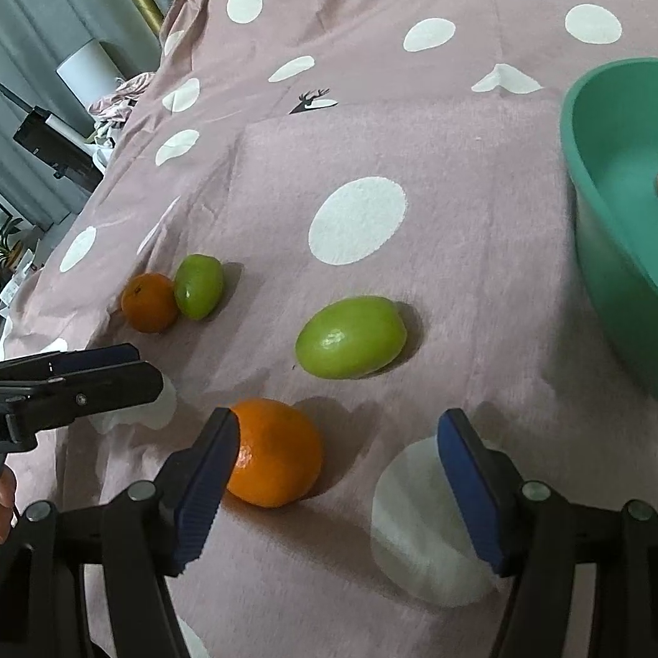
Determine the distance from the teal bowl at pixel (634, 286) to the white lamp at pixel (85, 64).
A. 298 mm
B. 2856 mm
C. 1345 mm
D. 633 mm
C.
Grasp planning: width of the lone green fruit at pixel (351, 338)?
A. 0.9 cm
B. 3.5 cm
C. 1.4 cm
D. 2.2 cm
B.
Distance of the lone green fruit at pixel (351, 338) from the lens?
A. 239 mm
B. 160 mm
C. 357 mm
B.
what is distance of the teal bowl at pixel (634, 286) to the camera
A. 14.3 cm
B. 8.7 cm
B.
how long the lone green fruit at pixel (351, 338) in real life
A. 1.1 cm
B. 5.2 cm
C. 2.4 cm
B.
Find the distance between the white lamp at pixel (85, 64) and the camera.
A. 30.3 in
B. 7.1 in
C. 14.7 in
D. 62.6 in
A.
